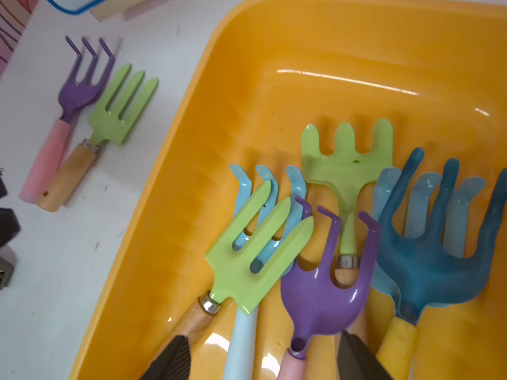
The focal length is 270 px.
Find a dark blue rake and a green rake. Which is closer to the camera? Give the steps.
Dark blue rake: at (432, 265), depth: about 18.7 cm
Green rake: at (347, 162), depth: about 22.6 cm
Depths: 18.7 < 22.6
Answer: dark blue rake
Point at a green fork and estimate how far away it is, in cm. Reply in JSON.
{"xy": [251, 254], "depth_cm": 22.5}
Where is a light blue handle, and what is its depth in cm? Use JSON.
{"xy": [241, 356], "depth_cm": 21.1}
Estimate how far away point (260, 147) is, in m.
0.264
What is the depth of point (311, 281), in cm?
20.3
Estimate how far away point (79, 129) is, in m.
0.352
